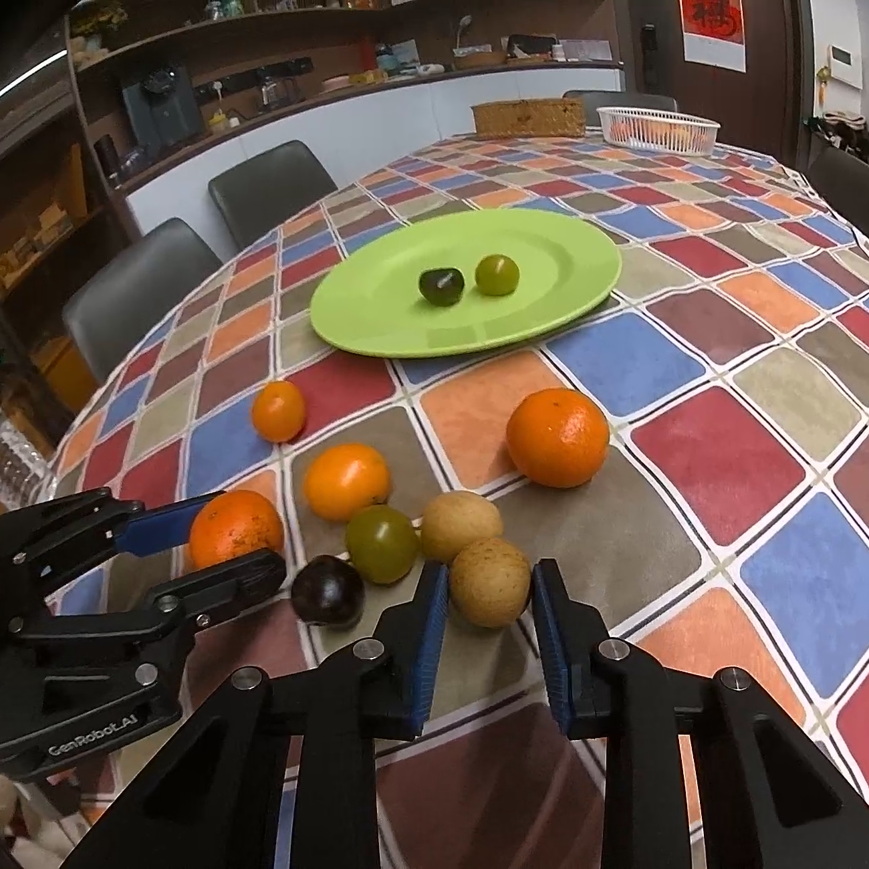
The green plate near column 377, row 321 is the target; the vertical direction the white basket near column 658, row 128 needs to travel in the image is down.
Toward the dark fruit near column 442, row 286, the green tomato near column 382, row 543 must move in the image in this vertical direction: up.
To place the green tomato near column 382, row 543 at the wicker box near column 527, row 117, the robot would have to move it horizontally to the right in the image.
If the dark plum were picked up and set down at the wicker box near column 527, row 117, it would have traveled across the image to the right.
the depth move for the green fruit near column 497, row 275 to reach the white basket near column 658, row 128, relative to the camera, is farther
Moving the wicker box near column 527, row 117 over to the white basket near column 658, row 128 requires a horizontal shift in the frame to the right.
